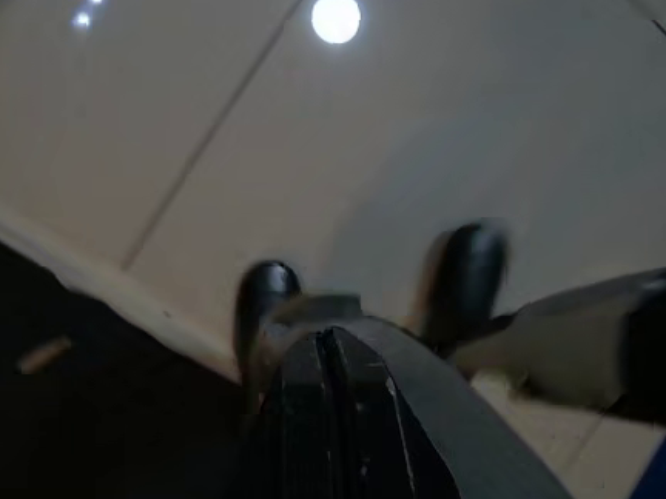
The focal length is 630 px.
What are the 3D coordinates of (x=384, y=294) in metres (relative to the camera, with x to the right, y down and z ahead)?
(0.057, 0.051, 0.701)

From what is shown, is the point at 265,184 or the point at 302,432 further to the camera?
the point at 265,184

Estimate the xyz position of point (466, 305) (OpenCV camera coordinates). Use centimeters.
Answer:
(14.5, 6.2, 69.1)

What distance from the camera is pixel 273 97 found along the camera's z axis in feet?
2.117

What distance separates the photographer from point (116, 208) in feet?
2.019

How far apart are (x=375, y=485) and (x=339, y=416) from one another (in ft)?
0.043

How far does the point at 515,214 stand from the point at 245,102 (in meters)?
0.328

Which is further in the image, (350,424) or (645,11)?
(645,11)

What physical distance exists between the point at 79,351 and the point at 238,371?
169 millimetres

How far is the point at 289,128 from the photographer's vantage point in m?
0.652

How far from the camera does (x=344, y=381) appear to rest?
3.46 inches

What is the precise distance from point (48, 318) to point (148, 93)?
0.817 feet

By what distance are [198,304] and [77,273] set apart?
125mm

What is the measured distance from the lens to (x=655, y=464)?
837 millimetres

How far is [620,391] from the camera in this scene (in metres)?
0.365

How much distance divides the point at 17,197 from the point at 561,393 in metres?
0.513

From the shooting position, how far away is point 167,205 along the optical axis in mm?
628

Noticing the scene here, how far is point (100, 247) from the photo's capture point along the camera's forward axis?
0.615m

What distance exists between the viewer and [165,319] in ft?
2.099

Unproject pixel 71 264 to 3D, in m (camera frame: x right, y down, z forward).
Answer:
(-0.263, 0.014, 0.609)

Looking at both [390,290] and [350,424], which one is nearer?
[350,424]
